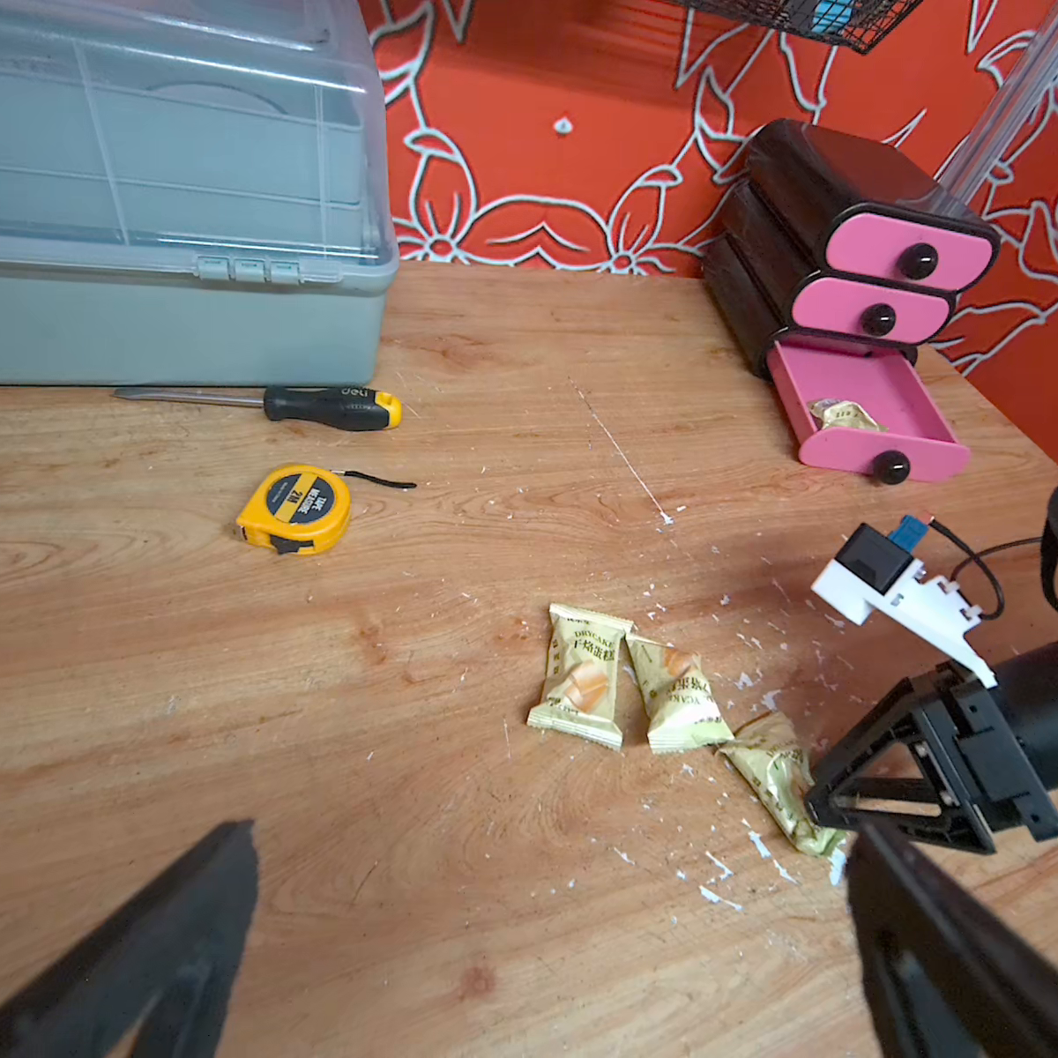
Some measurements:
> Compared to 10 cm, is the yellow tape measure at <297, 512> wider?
No
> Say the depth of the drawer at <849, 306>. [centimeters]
Close to 58.4 cm.
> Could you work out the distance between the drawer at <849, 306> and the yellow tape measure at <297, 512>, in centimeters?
Roughly 53.8 cm.
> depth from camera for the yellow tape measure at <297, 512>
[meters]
0.371 m, roughly.
